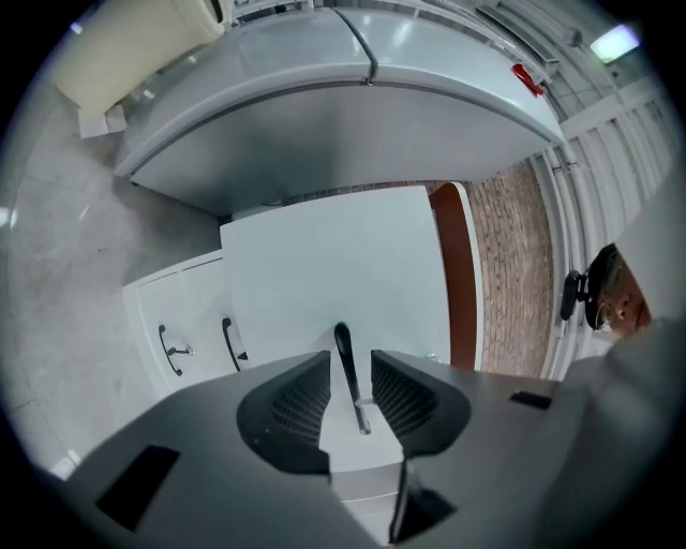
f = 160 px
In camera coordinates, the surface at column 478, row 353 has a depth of eighteen centimetres.
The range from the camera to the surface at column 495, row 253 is eighty-one centimetres.
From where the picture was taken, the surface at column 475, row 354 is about eighteen centimetres away.
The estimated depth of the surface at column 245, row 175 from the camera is forty-five centimetres.
